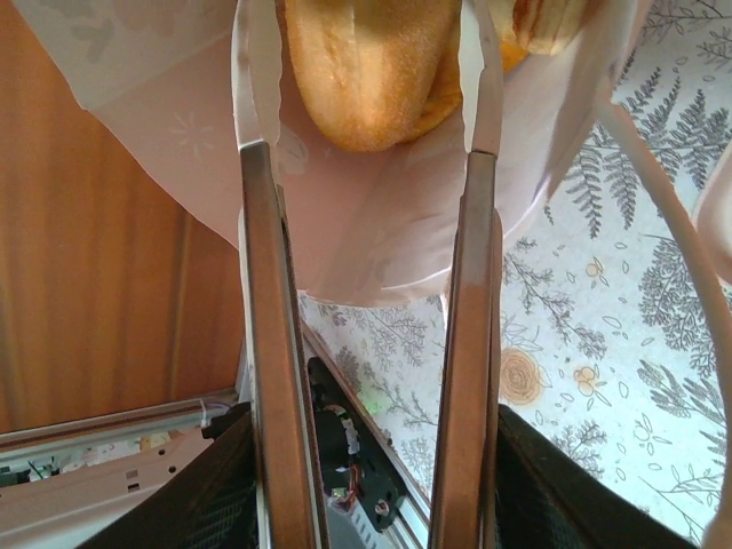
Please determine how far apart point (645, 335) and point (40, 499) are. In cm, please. 42.1 centimetres.
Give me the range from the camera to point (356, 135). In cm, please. 18.9 centimetres.
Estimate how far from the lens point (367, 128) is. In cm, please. 18.4 centimetres.
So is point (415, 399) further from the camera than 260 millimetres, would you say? Yep.
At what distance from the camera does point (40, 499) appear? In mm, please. 324 millimetres.
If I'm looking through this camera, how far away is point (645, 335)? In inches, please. 9.4 inches.
